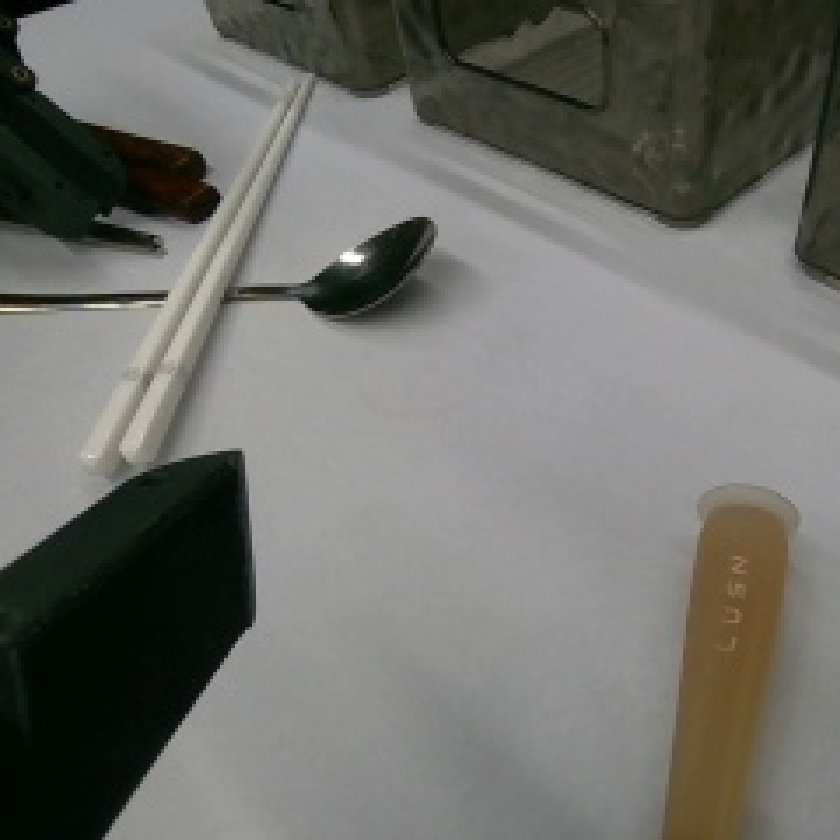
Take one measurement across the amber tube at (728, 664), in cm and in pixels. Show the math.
Real size ≈ 1.5 cm
Edge pixels: (684, 659), (771, 669)
Apparent size = √((771 - 684)² + (669 - 659)²) = 88 px
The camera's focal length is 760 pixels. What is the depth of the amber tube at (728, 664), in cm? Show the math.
Depth = focal length · real size / apparent size = 760 · 1.5 / 88 = 13.0 cm
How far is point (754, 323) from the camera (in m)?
0.213
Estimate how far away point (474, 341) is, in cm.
22.1
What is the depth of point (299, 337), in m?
0.231
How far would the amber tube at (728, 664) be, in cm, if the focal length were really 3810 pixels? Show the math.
Depth = focal length · real size / apparent size = 3810 · 1.5 / 88 = 64.9 cm
